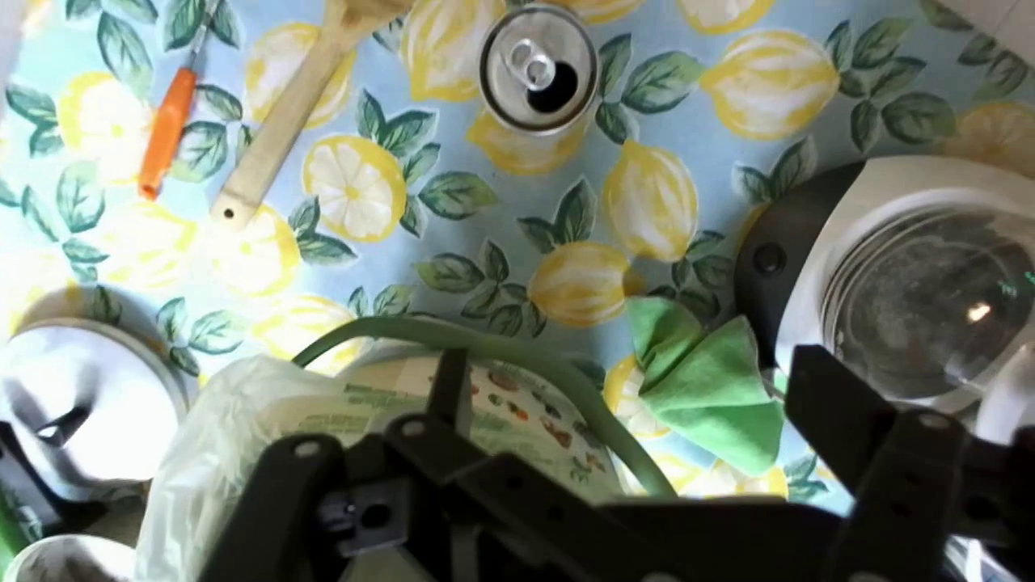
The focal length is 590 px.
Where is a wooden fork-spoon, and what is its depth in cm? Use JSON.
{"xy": [260, 164], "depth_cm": 42.8}
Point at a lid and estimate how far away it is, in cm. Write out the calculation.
Position in the image: (537, 65)
Endpoints: (479, 68), (596, 68)
Size in the image = 596 - 479 = 117 px
Real size ≈ 5.2 cm
Distance from the camera = focal length · real size / size in the image = 590 · 5.2 / 117 = 26.2 cm
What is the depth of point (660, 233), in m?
0.44
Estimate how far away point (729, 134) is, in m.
0.42
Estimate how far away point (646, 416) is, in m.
0.49
